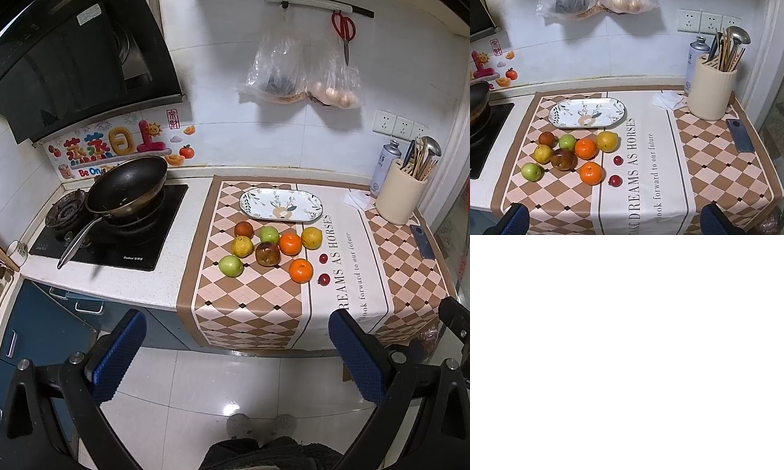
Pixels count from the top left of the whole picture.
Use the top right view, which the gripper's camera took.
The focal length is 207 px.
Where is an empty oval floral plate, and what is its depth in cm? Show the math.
Location: (586, 112)
Edges: (548, 114), (624, 113)
Size in pixels = √((624 - 548)² + (114 - 113)²) = 76 px
True size ≈ 28.3 cm
Depth = focal length · true size / size in pixels = 207 · 28.3 / 76 = 77.1 cm
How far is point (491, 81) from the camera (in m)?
0.834
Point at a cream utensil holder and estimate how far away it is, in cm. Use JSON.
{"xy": [712, 93], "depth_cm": 61.7}
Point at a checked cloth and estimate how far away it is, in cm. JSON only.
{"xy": [556, 219], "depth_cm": 52.2}
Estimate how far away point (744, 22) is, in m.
0.595
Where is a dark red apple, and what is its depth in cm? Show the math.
Location: (563, 159)
Edges: (552, 155), (574, 164)
Size in pixels = √((574 - 552)² + (164 - 155)²) = 24 px
True size ≈ 6.6 cm
Depth = focal length · true size / size in pixels = 207 · 6.6 / 24 = 56.9 cm
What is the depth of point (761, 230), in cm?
85.3
